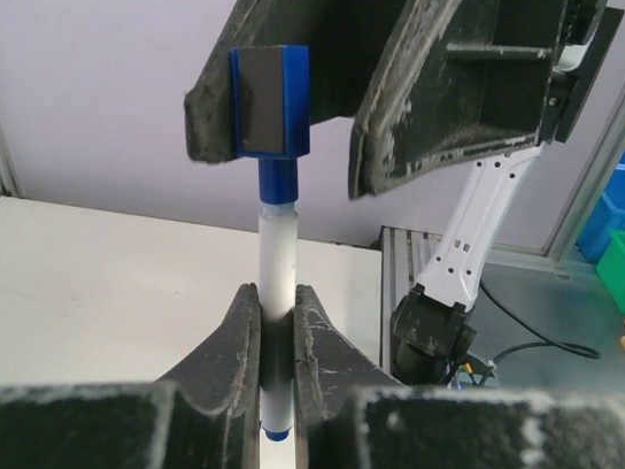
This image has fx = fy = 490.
Of pixel column 619, row 298 and pixel column 83, row 361, the more remote from the camera is pixel column 619, row 298.
The z-distance from the camera to pixel column 280, row 7 is 4 inches.
In the depth comparison of pixel column 439, row 436 and pixel column 375, row 229, the closer one is pixel column 439, row 436.
In camera coordinates, pixel column 102, row 153 has a depth of 34 inches.
